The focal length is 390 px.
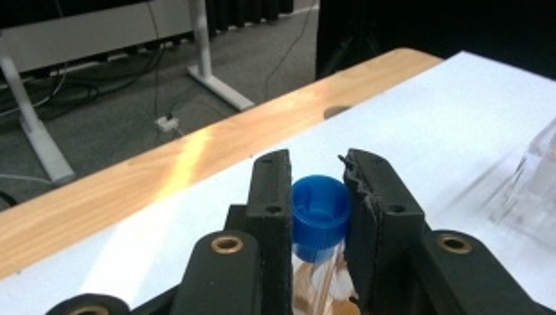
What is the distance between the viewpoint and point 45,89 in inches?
68.06

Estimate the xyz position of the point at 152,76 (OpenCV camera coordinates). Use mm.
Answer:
(-610, -391, 1909)

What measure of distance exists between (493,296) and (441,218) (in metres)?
0.26

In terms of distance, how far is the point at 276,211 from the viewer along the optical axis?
0.08 metres

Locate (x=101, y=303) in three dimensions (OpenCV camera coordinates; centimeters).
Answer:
(-2.8, 2.3, 6.0)

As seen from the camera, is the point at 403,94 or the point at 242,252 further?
the point at 403,94

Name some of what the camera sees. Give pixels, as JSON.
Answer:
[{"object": "clear blue-capped tube", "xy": [321, 215]}]

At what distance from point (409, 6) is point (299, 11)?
5.154ft

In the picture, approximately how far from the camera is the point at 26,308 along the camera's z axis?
0.774 feet

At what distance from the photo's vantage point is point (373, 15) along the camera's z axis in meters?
1.45

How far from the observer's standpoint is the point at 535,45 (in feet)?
3.08

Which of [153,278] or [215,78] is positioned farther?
[215,78]

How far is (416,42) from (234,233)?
137.5cm

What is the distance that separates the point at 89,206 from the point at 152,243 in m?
0.10

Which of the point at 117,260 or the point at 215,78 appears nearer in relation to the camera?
the point at 117,260

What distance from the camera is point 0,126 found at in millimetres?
1543

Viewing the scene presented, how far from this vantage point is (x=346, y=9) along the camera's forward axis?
1.45 metres

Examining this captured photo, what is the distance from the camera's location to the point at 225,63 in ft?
6.66
